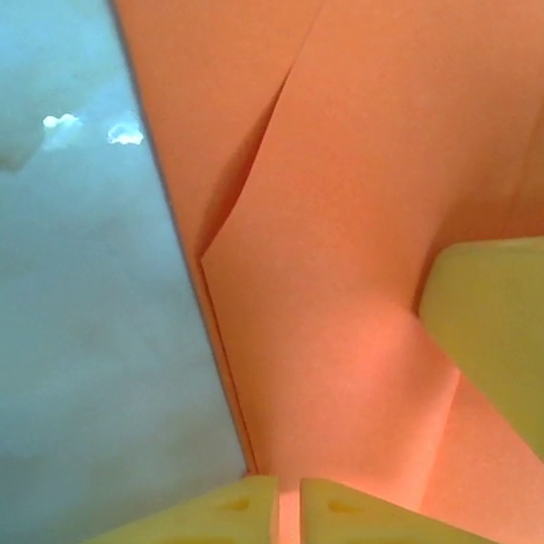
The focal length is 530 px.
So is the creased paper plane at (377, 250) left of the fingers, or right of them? Right
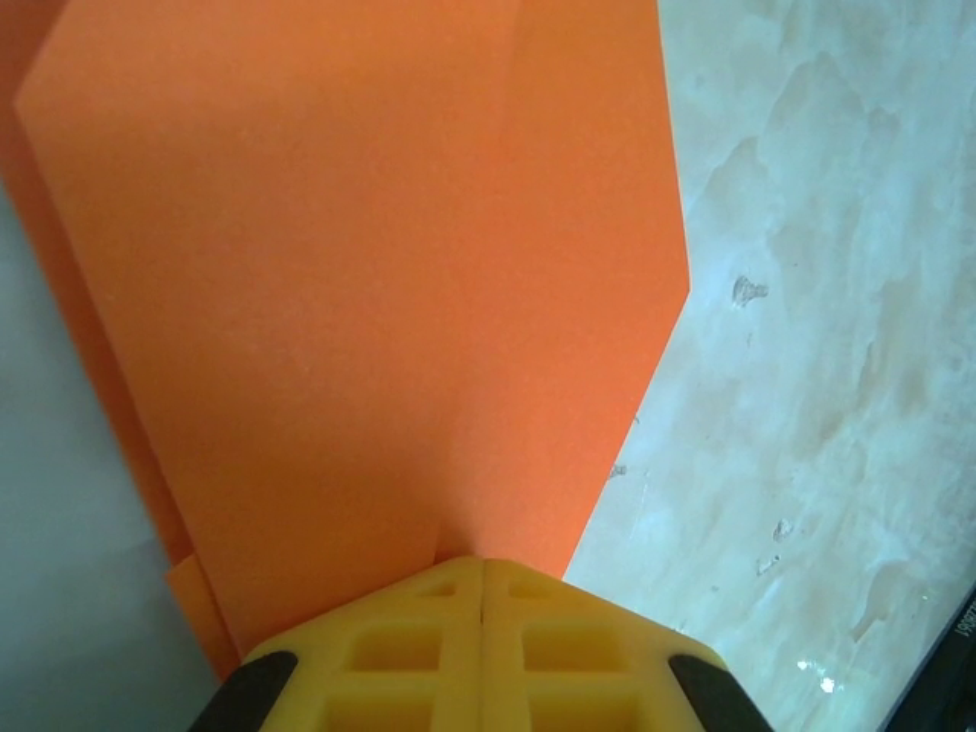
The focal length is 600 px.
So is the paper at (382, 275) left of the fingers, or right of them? Left
